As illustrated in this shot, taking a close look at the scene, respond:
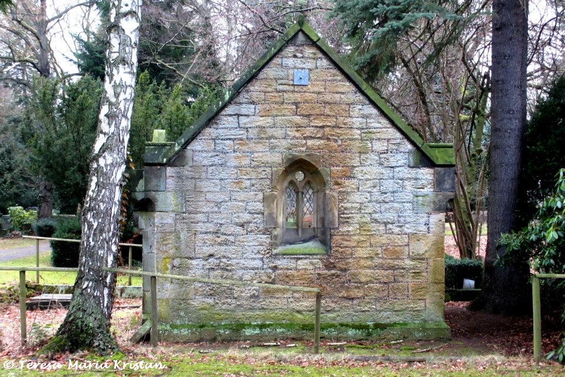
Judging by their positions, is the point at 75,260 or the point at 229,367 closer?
the point at 229,367

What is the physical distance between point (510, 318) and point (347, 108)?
5120 millimetres

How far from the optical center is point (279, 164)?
8.46 meters

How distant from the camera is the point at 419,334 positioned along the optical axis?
332 inches

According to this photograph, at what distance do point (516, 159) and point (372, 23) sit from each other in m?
3.78

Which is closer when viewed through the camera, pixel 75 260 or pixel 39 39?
pixel 75 260

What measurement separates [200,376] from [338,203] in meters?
3.75

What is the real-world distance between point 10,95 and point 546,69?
32.6 meters

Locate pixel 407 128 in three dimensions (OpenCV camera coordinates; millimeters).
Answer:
(1995, -962, 8461)

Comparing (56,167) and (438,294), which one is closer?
(438,294)

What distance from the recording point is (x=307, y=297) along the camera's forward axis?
845 centimetres

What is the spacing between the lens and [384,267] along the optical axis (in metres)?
8.45

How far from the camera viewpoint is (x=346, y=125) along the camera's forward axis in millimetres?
8516

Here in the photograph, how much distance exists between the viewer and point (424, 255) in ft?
27.8

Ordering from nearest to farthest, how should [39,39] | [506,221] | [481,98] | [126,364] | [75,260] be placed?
1. [126,364]
2. [506,221]
3. [481,98]
4. [75,260]
5. [39,39]

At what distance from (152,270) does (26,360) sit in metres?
2.59

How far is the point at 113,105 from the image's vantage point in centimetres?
675

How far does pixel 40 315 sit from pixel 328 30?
39.6 ft

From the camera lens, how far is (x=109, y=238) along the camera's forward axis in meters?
6.62

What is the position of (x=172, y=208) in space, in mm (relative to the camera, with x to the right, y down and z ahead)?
(-1727, 319, 8344)

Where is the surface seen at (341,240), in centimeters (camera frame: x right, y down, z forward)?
(93, 83, 845)

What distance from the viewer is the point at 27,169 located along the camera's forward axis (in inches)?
859

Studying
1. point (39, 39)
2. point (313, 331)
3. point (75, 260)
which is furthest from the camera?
point (39, 39)
